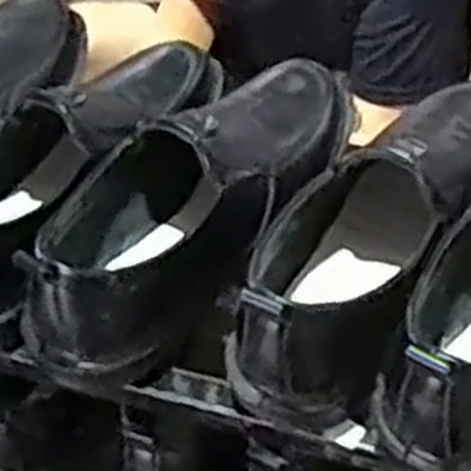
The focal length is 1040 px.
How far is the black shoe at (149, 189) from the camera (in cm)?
62.1
